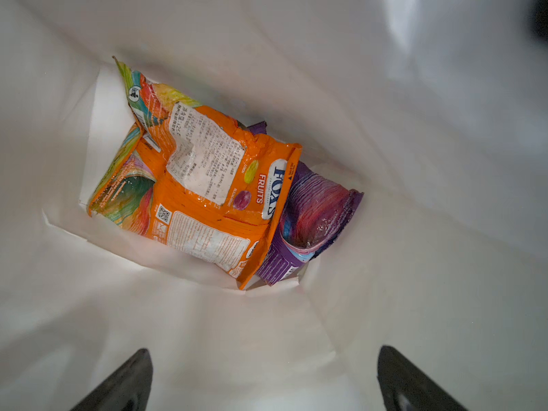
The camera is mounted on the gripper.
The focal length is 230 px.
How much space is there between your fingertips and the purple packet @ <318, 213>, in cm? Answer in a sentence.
From the end effector fingertips to the purple packet @ <318, 213> it is 12.8 centimetres.
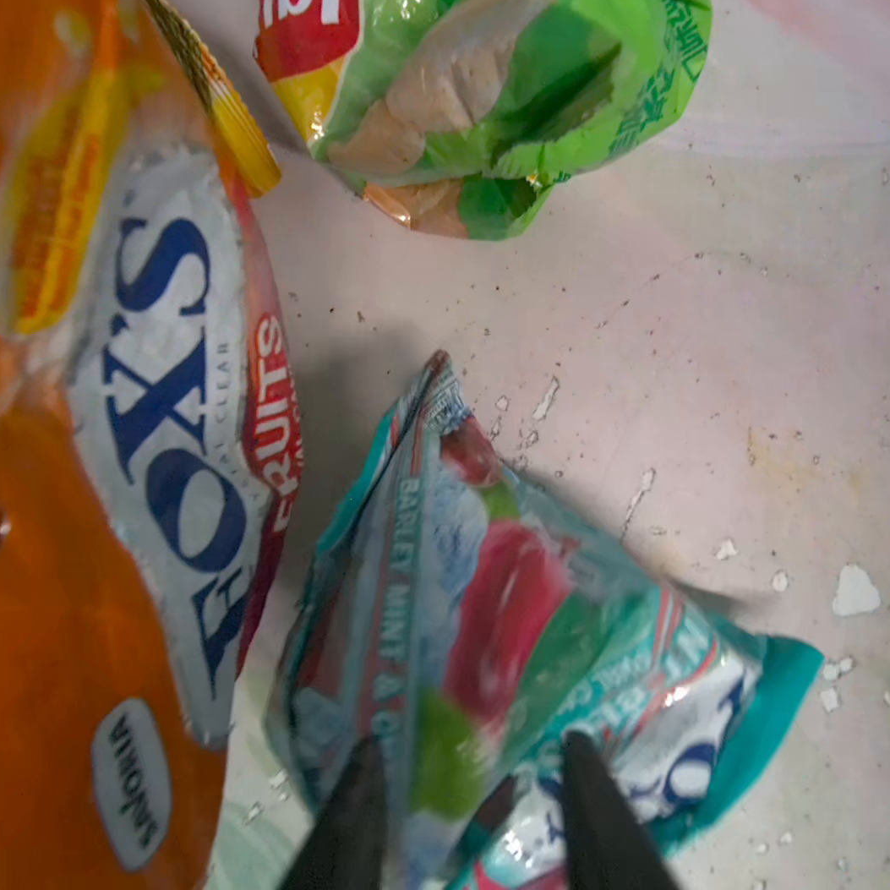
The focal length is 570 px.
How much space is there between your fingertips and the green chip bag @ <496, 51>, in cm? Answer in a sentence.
From the end effector fingertips to the green chip bag @ <496, 51> it is 11.6 centimetres.
